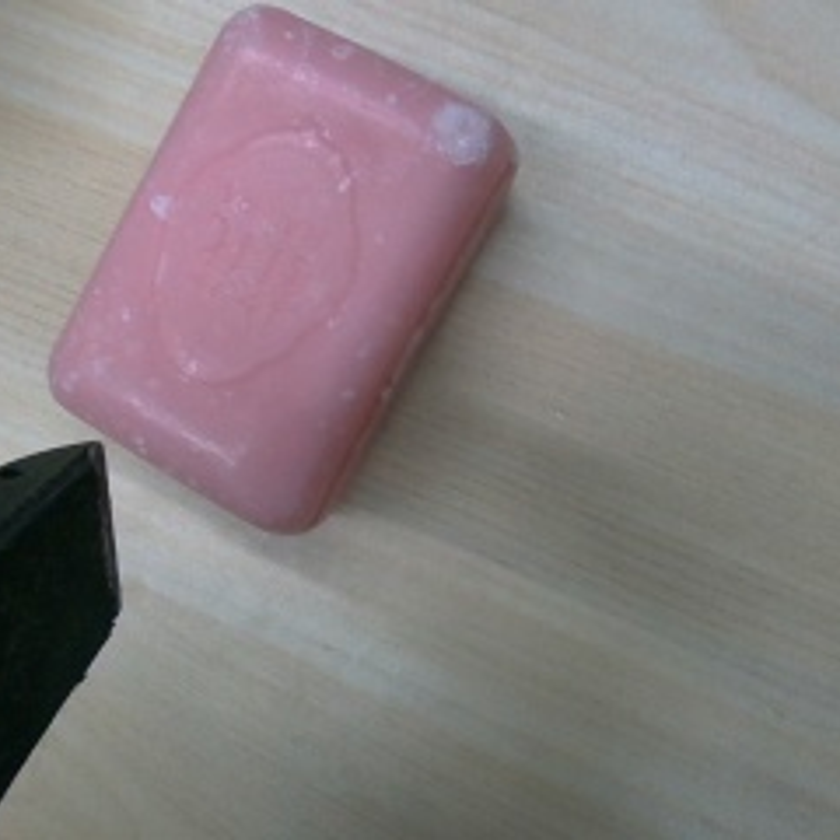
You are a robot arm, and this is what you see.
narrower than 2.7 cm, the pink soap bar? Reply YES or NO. NO
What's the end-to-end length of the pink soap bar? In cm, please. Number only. 7.3
